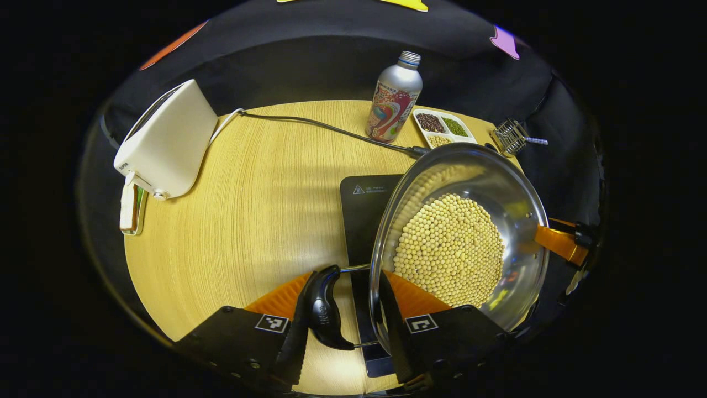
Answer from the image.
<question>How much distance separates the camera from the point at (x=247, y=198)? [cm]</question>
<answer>23.1 centimetres</answer>
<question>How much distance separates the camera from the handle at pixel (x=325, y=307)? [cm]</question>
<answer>10.1 centimetres</answer>
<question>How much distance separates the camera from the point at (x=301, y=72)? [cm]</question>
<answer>30.0 centimetres</answer>
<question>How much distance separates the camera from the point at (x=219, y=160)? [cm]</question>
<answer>25.2 centimetres</answer>
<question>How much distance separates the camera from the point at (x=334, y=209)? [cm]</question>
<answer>23.6 centimetres</answer>
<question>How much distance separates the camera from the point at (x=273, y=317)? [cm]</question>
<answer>6.6 centimetres</answer>
